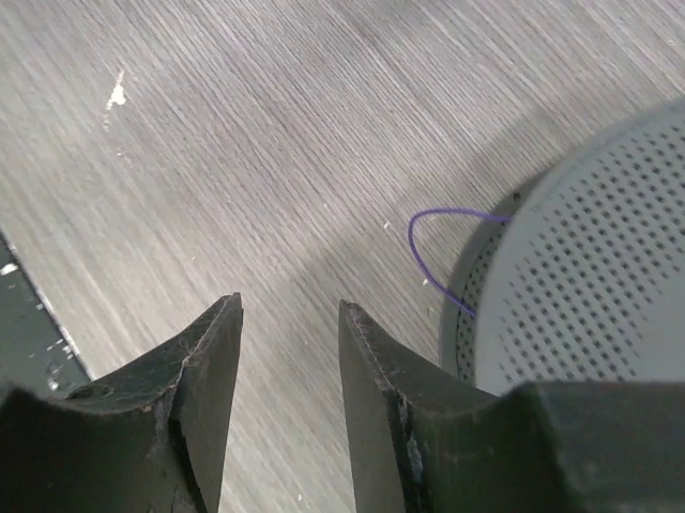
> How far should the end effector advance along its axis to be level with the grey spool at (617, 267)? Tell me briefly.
Roughly 1.8 cm ahead of the tips.
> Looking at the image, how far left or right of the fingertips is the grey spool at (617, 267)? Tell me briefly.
About 11.5 cm to the right.
